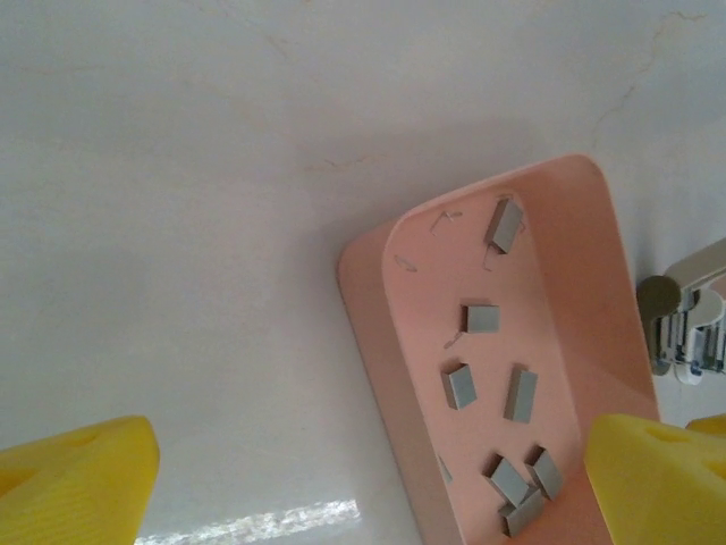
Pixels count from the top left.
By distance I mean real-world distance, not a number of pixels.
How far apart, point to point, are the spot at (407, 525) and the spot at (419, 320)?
0.09 m
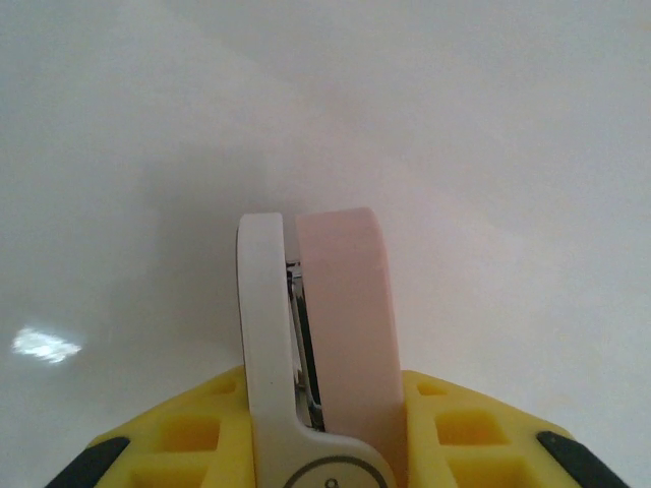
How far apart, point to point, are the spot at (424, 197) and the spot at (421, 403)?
0.07 m
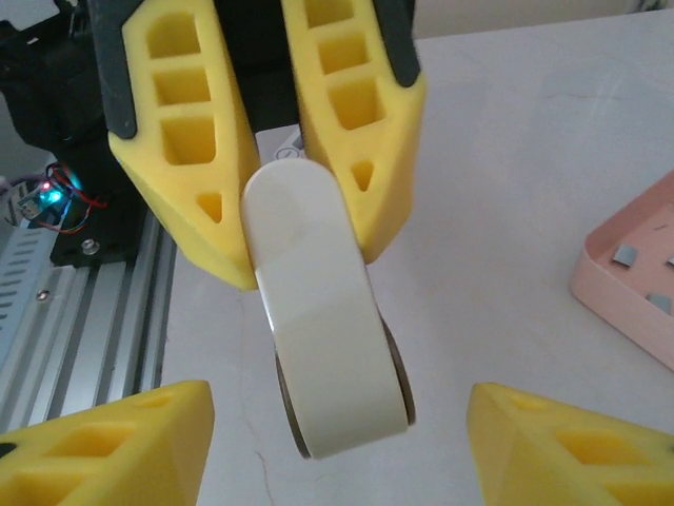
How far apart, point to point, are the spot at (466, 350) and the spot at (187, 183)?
0.24 m
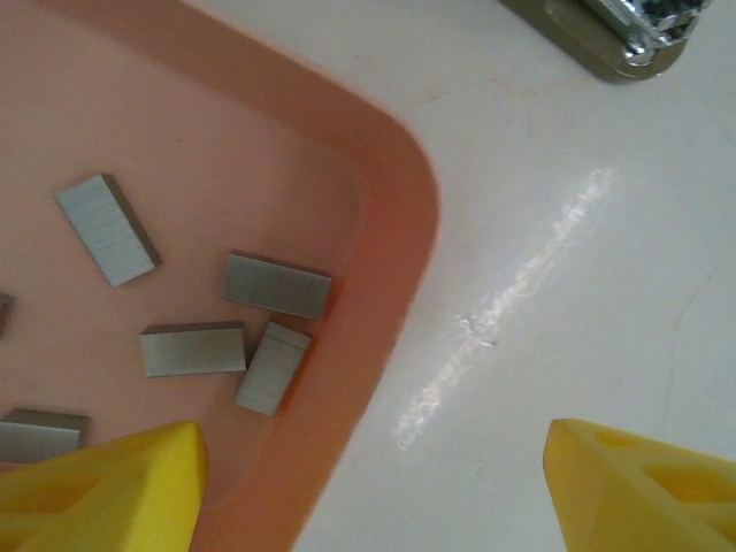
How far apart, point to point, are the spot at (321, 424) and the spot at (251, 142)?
0.07 m
